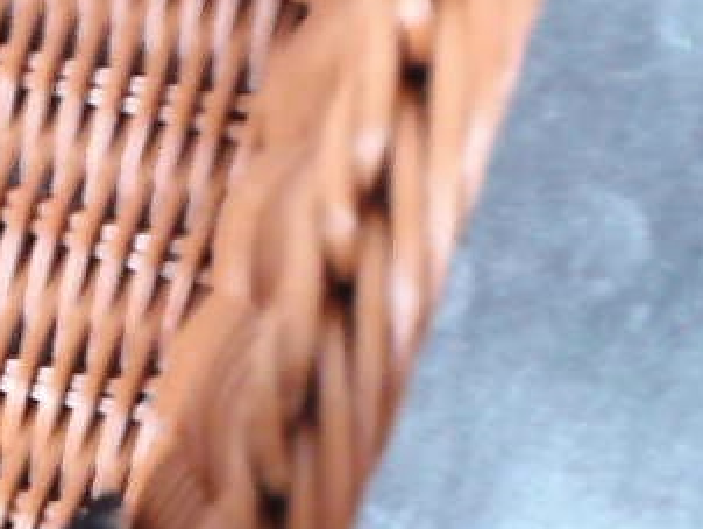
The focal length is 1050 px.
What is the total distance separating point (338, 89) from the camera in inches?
3.60

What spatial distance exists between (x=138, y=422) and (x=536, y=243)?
63 millimetres

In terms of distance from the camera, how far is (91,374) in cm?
15.1

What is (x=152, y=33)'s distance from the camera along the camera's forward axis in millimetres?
150

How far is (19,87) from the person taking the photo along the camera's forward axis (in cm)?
15.2

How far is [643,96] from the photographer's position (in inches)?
5.95

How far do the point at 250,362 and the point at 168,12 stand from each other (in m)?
0.077

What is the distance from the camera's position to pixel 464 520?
0.155 m

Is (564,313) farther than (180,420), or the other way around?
(564,313)

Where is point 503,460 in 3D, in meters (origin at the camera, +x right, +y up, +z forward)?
(0.022, -0.028, 0.154)

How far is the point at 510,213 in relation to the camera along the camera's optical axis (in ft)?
0.503

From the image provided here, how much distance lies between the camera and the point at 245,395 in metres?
0.089

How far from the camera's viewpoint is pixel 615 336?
0.499ft

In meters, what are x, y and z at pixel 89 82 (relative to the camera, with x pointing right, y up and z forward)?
(-0.038, 0.027, 0.152)

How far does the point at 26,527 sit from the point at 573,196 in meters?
0.093

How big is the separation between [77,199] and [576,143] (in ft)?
0.235

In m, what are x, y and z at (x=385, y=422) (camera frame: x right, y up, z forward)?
(0.003, -0.014, 0.094)

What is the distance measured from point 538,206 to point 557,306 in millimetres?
14

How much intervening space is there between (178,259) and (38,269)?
0.021 meters

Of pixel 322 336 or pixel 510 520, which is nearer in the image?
pixel 322 336

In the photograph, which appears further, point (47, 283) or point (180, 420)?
point (47, 283)
